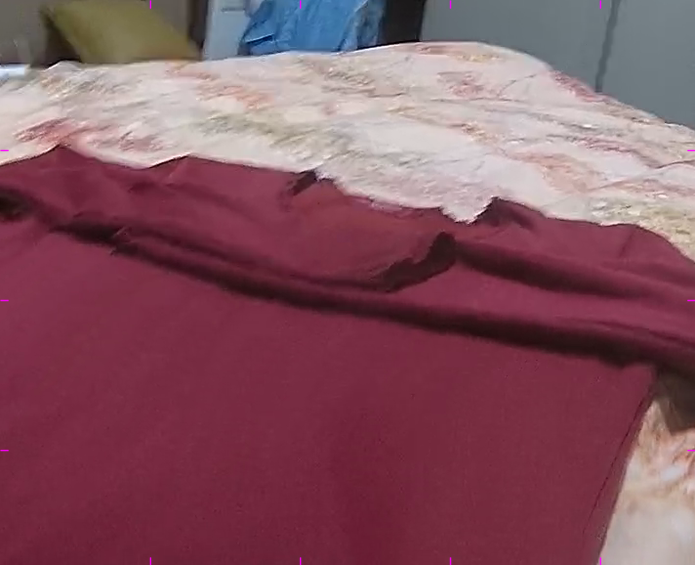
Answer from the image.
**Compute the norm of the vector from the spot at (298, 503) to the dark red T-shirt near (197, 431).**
48 mm

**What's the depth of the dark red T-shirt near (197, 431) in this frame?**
241 mm

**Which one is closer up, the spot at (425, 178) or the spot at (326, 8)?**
the spot at (425, 178)

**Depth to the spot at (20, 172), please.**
494 mm

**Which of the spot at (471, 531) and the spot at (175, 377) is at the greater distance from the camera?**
the spot at (175, 377)

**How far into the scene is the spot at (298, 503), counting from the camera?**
214 mm

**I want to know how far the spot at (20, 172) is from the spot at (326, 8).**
2565 mm

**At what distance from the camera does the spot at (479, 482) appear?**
230 mm

